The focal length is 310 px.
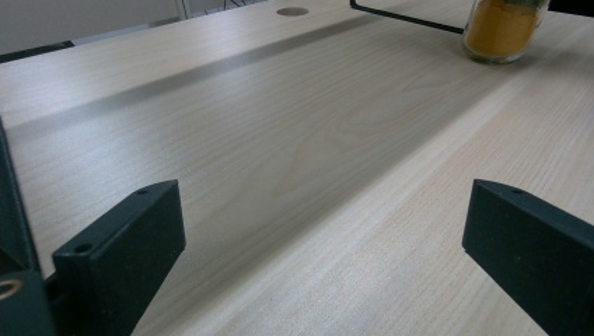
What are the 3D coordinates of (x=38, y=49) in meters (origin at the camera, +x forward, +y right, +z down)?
(1.289, -1.104, -0.507)

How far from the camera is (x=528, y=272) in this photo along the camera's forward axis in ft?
0.247

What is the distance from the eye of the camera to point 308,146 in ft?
0.752

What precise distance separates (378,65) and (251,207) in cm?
24.2

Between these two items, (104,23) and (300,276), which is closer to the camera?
(300,276)

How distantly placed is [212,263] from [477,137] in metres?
0.213

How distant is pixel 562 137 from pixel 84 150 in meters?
0.366

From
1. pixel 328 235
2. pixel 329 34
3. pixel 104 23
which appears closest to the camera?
pixel 328 235

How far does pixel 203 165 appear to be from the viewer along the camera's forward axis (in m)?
0.214

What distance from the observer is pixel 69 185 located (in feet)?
0.654

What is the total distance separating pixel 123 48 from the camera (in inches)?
15.26

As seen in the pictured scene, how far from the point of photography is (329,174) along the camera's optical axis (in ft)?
0.676

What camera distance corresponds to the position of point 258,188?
0.197m

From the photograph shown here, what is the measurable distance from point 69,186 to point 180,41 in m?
0.274

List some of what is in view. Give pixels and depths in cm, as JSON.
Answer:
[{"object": "orange jar", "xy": [502, 27], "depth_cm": 30.9}]

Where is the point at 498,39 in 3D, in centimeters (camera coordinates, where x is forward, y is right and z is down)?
(31.7, 21.1, -13.5)

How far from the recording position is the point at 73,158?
22.0 cm

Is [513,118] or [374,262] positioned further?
[513,118]
